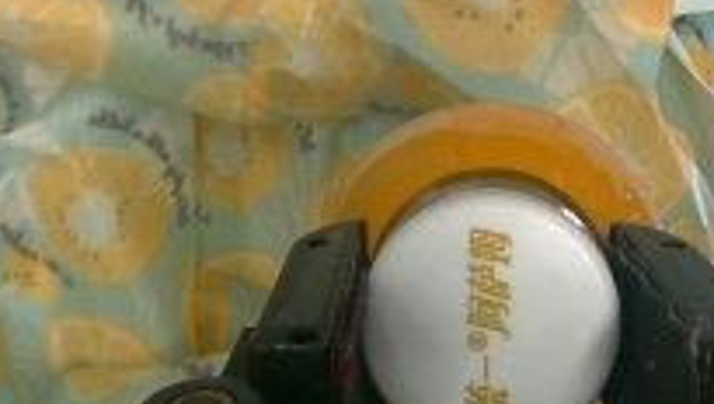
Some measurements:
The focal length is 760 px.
point (708, 398) range from camera:
0.070 meters
point (708, 398) to point (416, 148) straight line:
0.060 meters
point (649, 350) depth estimate:
0.083 meters
depth of point (193, 402):
0.075 meters
